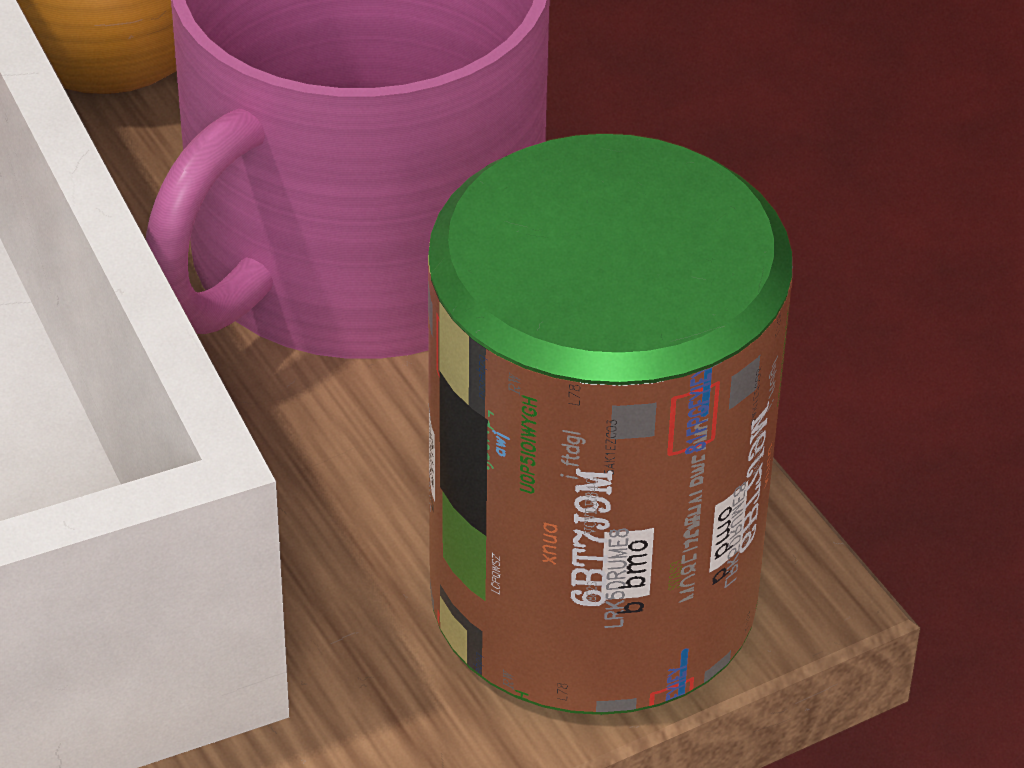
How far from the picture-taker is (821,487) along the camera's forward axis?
69.86 inches

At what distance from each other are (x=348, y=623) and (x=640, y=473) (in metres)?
0.10

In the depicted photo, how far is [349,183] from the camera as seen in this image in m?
0.71

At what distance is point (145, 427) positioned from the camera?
2.204 ft

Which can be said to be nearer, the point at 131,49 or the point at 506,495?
the point at 506,495

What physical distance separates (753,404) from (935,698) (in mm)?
1069

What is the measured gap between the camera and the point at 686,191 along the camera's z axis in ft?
2.08

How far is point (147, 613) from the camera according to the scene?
632mm

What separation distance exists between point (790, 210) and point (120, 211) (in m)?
1.29

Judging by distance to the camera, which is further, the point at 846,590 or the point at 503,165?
the point at 846,590

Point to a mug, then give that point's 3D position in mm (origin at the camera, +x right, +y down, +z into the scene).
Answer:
(334, 159), at (-41, -52, 710)

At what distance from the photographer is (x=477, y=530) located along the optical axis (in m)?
0.65

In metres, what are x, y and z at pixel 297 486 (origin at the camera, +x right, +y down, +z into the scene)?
(-0.050, 0.024, 0.724)

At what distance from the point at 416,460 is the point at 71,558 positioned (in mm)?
136

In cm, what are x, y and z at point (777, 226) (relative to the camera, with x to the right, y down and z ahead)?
(5.4, -3.2, 62.9)

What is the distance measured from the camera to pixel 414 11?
0.79 metres

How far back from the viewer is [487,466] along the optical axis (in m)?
0.63
